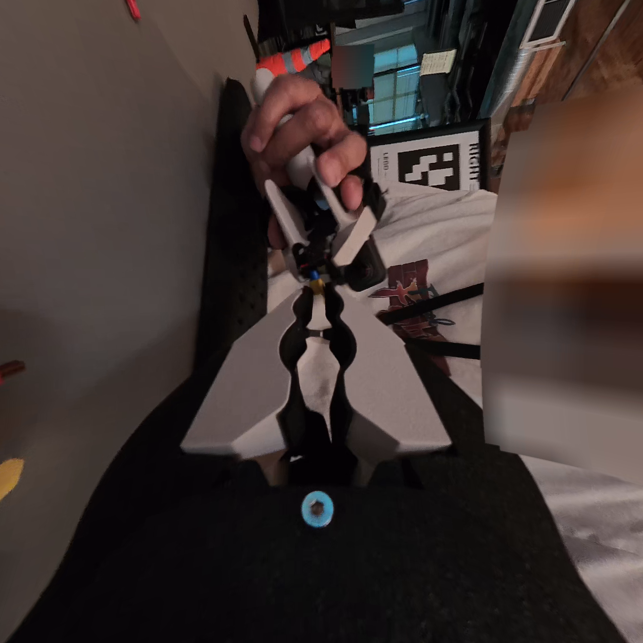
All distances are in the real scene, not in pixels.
Operator: How far is the spot at pixel [171, 322] from the spot at pixel [15, 146]?
Robot: Approximately 10.7 cm
Operator: Out of the spot at pixel [125, 549] and the spot at pixel [537, 38], which one is the farther away?
Robot: The spot at pixel [537, 38]
Operator: If you measured straight from the spot at pixel [562, 613] to the spot at pixel [104, 480] with a ruler, what would you get?
Robot: Approximately 8.4 cm
Operator: How far into the scene is the spot at pixel [251, 66], counting from the camera?
Robot: Approximately 37.5 cm
Operator: Give an estimate of the distance between the spot at pixel [125, 549] and the spot at pixel [537, 38].
Robot: Approximately 464.8 cm
Operator: Which of the spot at pixel [104, 480] and the spot at pixel [15, 146] is the camera farther from?
Robot: The spot at pixel [15, 146]
